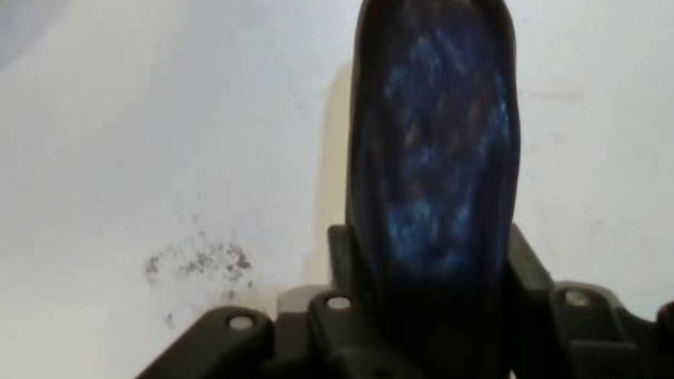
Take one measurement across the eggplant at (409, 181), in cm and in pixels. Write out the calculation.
Physical size ≈ 3.1 cm
Opposite edges: (347, 179), (515, 187)
Size in the image = sqrt((515 - 347)^2 + (187 - 179)^2) = 168 px
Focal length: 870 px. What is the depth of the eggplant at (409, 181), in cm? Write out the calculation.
Distance from the camera = focal length * physical size / size in the image = 870 * 3.1 / 168 = 16.1 cm
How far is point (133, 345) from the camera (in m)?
0.287
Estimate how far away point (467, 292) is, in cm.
16.0
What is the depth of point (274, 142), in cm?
28.6
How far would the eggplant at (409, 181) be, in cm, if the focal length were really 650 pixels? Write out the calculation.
Distance from the camera = focal length * physical size / size in the image = 650 * 3.1 / 168 = 12.0 cm
